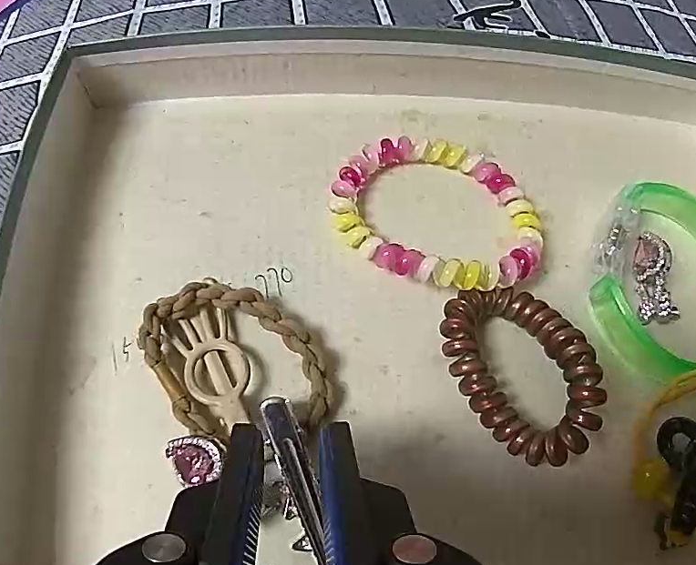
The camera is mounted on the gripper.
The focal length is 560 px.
- Depth estimate for the surface at (345, 354), please.
1: 17 cm
2: 37 cm
- 1: 17 cm
- Is the distance from the camera to the surface at (239, 503) greater than the distance to the cream tray seen at (195, 183)?
1: No
2: Yes
- 1: No
- Estimate the distance between the camera and the silver hair clip seen at (299, 493).
1: 8 cm
2: 14 cm
- 2: 14 cm
- How far into the scene is the surface at (136, 248), counting from the camera?
1: 31 cm
2: 18 cm
- 2: 18 cm
- Is the surface at (5, 76) out past 40 cm from the camera?
1: Yes
2: No
- 2: No
- What's the depth to the surface at (452, 271)?
1: 17 cm
2: 36 cm
3: 25 cm
4: 11 cm
- 1: 17 cm
- Could you estimate how far the surface at (428, 530) is from the camera?
1: 22 cm
2: 15 cm
- 2: 15 cm
